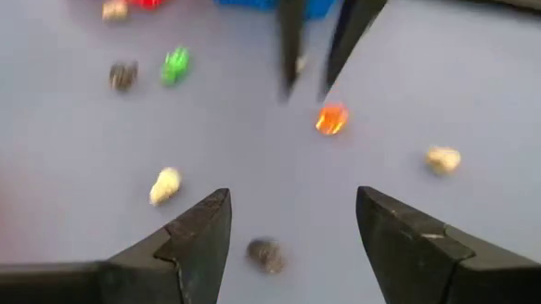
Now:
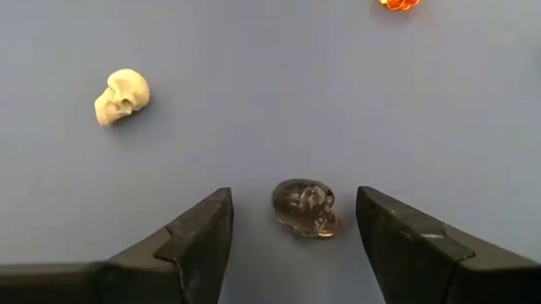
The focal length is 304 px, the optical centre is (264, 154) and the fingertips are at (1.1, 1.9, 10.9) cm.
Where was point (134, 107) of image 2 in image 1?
[171, 194]
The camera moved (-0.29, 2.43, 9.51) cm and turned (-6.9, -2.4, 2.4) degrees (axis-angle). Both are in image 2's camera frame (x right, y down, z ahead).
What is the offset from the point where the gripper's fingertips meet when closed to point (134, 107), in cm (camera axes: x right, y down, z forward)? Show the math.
In image 1: (171, 194)
Lens distortion: small
Without the rotation = (171, 194) rotated by (6.9, 2.4, -2.4) degrees = (187, 160)
Parallax in x = 187 - 134 = 53 px
Pixels from centre = 187 - 264 = -77 px
Depth = (focal length * move right - pixels from centre * move ahead) / parallax = (304 * (-0.29) - (-77) * 9.51) / 53 = (-88.16 - (-732.27)) / 53 = 644.11 / 53 = 12.2 cm
Right of the camera = (x - centre x) * depth / focal length = (134 - 264) * 12.2 / 304 = -5.2 cm
Down from the camera = (y - centre y) * depth / focal length = (107 - 154) * 12.2 / 304 = -1.9 cm
Offset = (right, down, depth) - fingertips = (-5.2, -1.9, 12.2) - (1.1, 1.9, 10.9) = (-6.3, -3.8, 1.3) cm
Between the fingers? no
